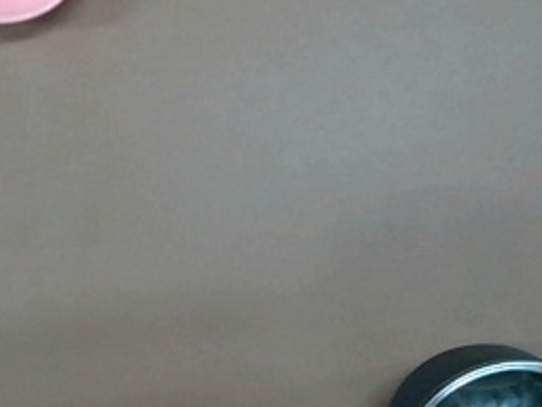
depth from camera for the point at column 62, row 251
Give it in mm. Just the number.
629

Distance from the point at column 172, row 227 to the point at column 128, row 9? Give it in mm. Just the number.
170

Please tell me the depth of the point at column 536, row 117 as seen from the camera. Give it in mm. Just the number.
637

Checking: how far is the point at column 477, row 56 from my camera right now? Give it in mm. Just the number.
637

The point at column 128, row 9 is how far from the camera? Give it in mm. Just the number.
631

